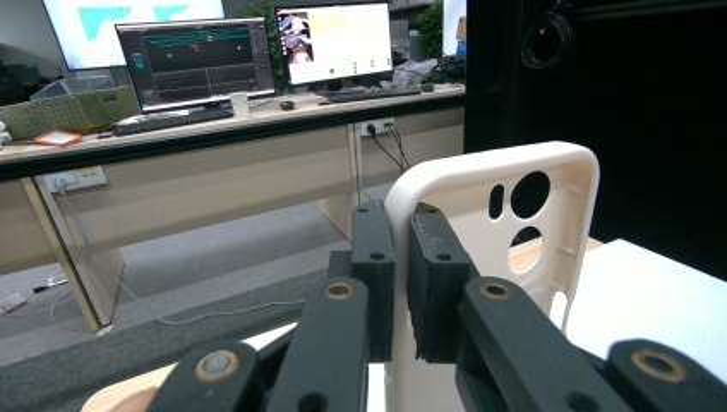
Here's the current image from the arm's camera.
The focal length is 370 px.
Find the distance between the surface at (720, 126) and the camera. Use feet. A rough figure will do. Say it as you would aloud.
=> three feet
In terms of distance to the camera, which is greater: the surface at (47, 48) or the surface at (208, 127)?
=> the surface at (47, 48)
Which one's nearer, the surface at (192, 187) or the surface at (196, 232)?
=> the surface at (192, 187)
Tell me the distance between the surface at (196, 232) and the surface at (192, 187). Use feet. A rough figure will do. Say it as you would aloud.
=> three feet
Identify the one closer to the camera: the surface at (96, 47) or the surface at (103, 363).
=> the surface at (103, 363)
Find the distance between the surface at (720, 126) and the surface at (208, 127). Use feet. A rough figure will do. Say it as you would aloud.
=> four feet
